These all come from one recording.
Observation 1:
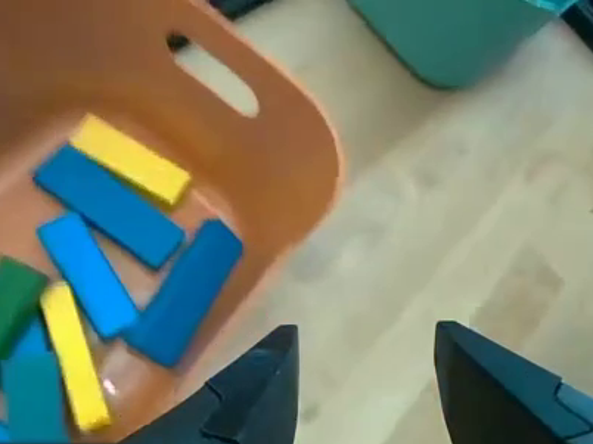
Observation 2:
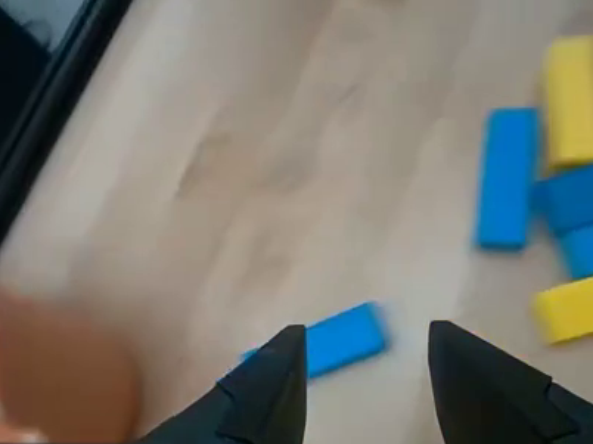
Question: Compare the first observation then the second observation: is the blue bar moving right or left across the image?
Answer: right

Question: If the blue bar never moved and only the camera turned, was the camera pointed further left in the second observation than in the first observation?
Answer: yes

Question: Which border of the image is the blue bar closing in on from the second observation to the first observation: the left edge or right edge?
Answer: left edge

